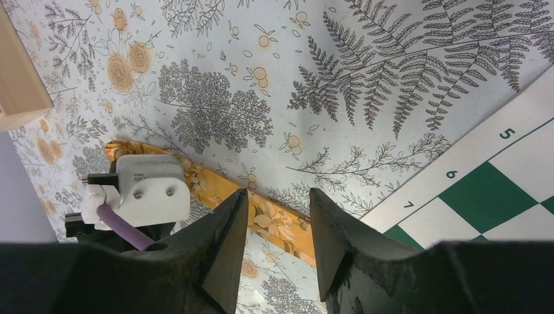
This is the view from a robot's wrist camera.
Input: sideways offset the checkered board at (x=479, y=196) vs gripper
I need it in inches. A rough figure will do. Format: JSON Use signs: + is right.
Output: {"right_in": 5}
